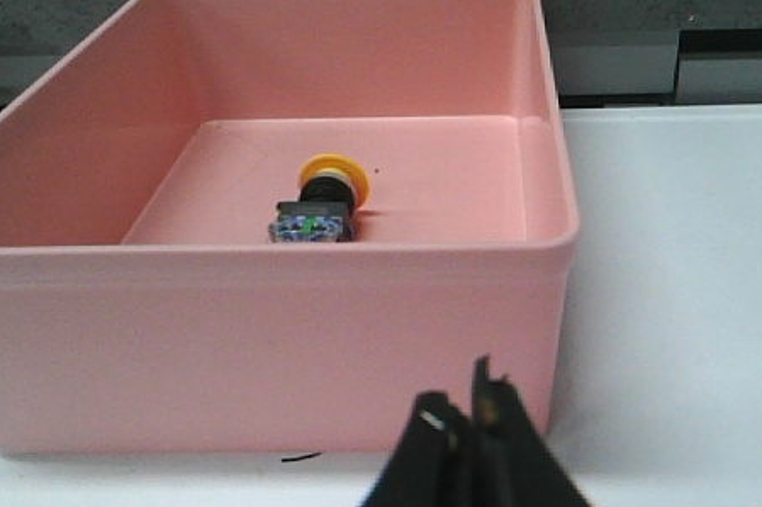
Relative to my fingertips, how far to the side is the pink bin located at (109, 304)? 0.118 m left.
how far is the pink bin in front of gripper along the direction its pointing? 0.154 m.
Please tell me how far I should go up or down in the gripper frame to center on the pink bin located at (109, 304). 0.052 m down.
